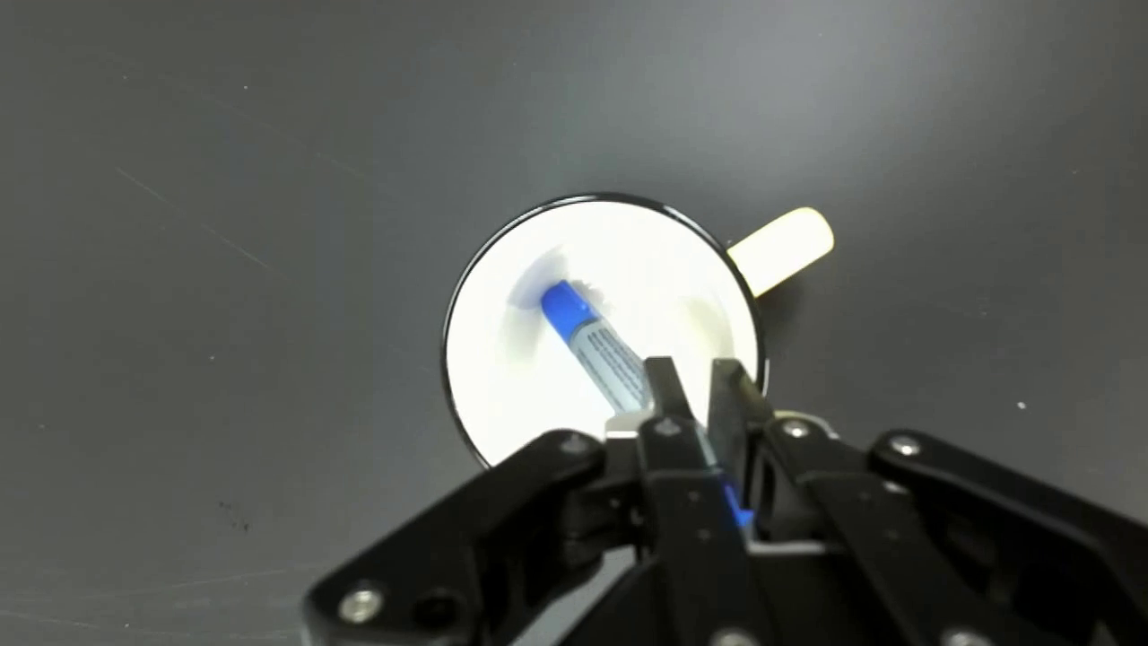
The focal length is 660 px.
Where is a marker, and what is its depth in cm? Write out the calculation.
Position in the image: (603, 354)
Edges: (579, 361), (616, 333)
Apparent size = √((616 - 579)² + (361 - 333)²) = 46 px
Physical size ≈ 1.6 cm
Distance = focal length × physical size / apparent size = 660 × 1.6 / 46 = 23.0 cm
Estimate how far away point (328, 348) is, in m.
0.301
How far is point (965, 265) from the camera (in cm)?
24.4
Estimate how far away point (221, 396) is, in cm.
31.4
